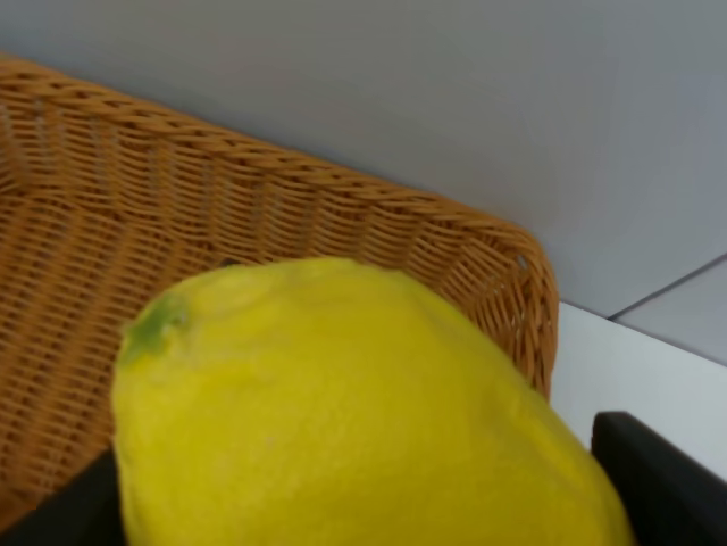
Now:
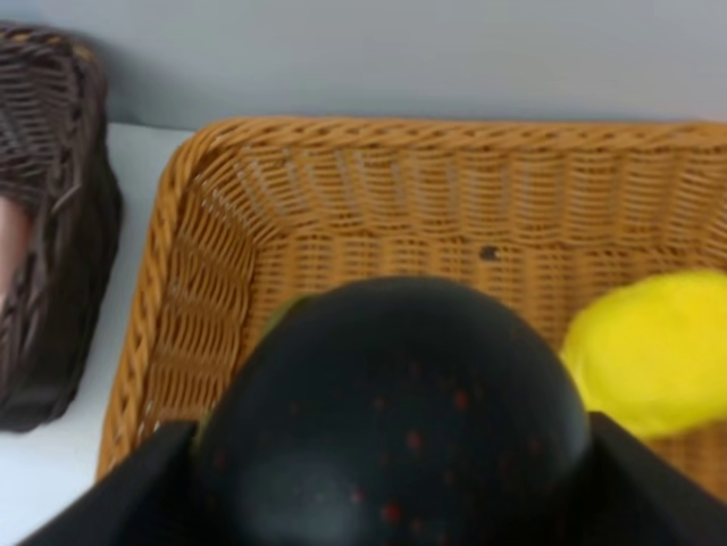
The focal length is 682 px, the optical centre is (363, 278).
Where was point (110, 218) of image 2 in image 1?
out of view
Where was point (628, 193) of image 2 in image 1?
[368, 243]
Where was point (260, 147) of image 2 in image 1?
[11, 91]
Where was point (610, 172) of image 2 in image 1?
[354, 218]
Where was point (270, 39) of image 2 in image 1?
out of view
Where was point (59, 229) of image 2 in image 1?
out of view
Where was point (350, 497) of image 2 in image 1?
out of view
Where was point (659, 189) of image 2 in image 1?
[394, 246]
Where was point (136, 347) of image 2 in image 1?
out of view
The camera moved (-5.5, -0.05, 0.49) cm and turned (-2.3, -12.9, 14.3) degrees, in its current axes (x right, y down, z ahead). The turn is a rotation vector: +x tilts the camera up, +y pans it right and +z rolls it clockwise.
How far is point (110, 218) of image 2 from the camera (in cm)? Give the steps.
In image 1: out of view, so can't triangulate
Depth ≈ 36.8 cm
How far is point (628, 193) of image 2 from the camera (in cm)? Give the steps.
In image 1: (368, 243)
Lens distortion: small
Without the rotation = (368, 243) rotated by (2.3, 12.9, -14.3) degrees = (510, 195)
Disparity in x = 510 − 628 = -118 px
Pixels from centre = 510 − 363 = 147 px
Depth = (focal length × move right − pixels from centre × move ahead) / disparity = (682 × (-5.5) − 147 × 0.49) / (-118) = (-3751 − 72.03) / (-118) = -3823.03 / (-118) = 32.4 cm
